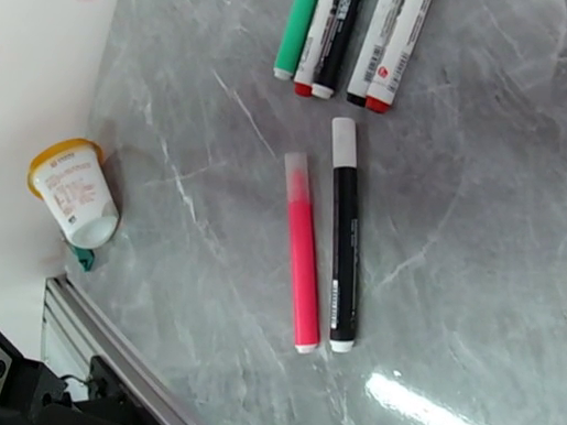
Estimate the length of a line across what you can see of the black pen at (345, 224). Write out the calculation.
Real size: about 14.4 cm
Edges: (344, 351), (346, 118)
Size in the image = sqrt((346 - 344)^2 + (351 - 118)^2) = 233 px
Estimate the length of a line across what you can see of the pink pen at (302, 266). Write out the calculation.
Real size: about 13.3 cm
Edges: (297, 153), (307, 353)
Size in the image = sqrt((307 - 297)^2 + (353 - 153)^2) = 200 px
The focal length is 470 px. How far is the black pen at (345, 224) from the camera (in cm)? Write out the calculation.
Distance from the camera = focal length * real size / size in the image = 470 * 14.4 / 233 = 29.0 cm
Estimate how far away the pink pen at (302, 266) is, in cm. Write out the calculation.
Distance from the camera = focal length * real size / size in the image = 470 * 13.3 / 200 = 31.3 cm
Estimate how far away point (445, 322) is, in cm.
23.8
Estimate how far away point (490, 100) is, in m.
0.221
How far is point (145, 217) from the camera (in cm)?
47.5
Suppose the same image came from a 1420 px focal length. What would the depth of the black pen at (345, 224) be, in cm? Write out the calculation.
Distance from the camera = focal length * real size / size in the image = 1420 * 14.4 / 233 = 87.8 cm
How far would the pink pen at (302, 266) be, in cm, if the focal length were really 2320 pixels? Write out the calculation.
Distance from the camera = focal length * real size / size in the image = 2320 * 13.3 / 200 = 154.3 cm
